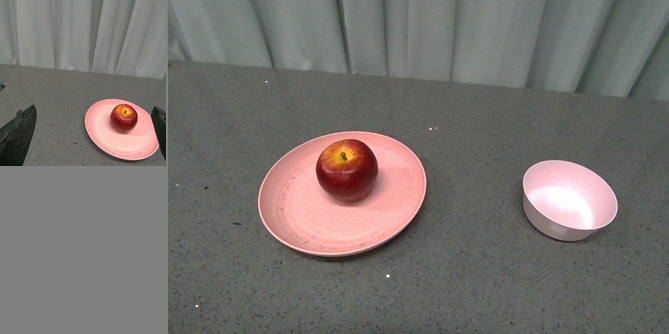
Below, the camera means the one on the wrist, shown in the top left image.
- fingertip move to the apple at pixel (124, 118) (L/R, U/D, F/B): Right: 11.5 cm, then down: 20.8 cm, then forward: 21.1 cm
